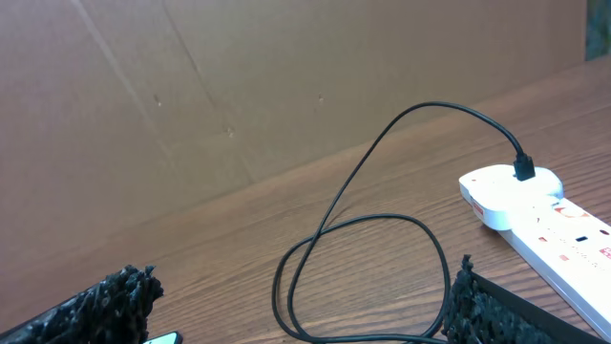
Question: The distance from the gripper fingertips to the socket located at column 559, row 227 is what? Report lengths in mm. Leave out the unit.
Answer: 274

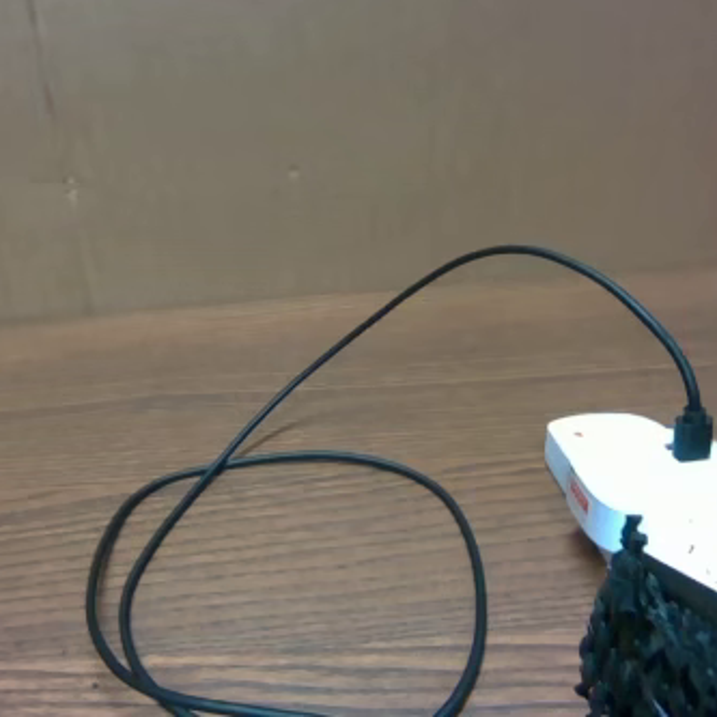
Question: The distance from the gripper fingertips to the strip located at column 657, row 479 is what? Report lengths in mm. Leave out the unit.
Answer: 260

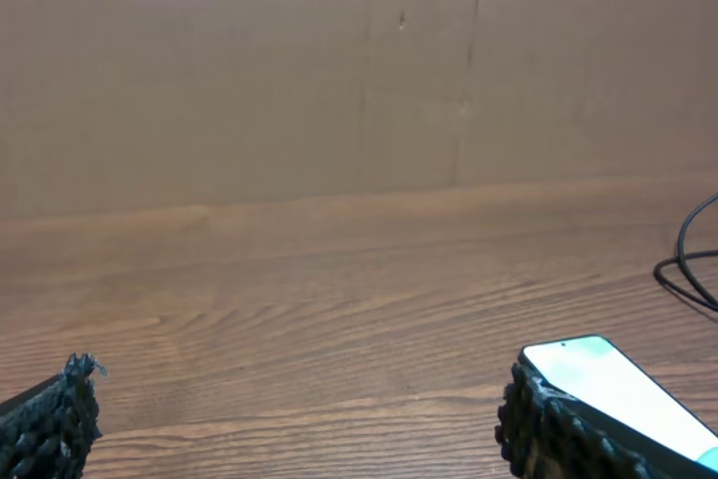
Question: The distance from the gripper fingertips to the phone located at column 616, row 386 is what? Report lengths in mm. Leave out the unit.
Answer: 314

